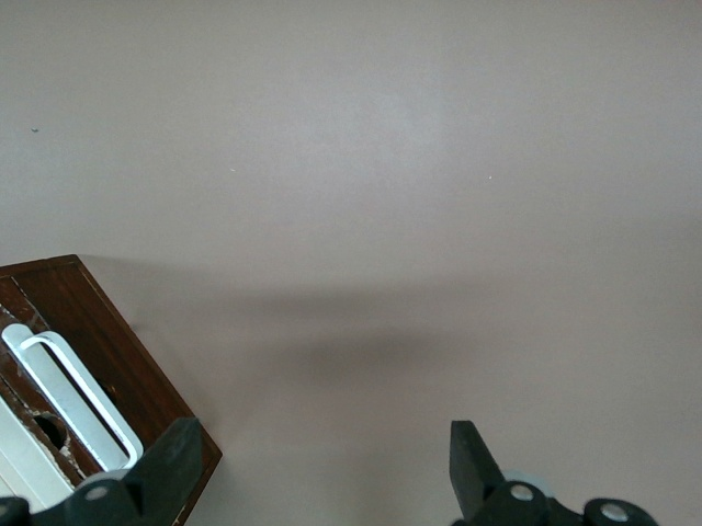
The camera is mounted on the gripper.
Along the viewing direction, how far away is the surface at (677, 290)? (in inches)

22.7 inches

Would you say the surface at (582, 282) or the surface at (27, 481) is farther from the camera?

the surface at (582, 282)

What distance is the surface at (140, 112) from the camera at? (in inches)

21.4 inches

